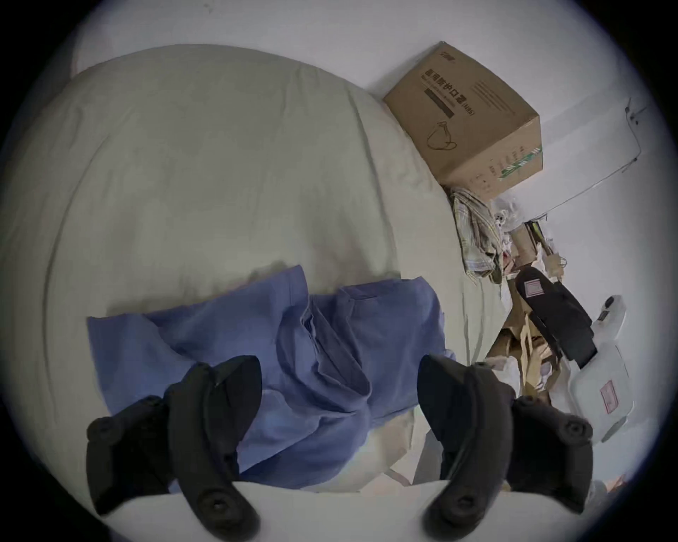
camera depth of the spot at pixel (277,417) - 14.1 centimetres
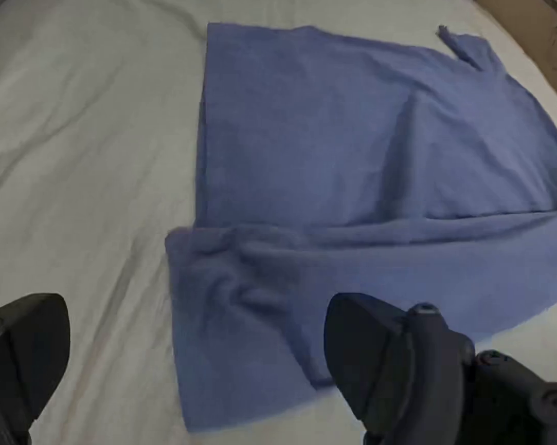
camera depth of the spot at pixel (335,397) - 17.3 centimetres
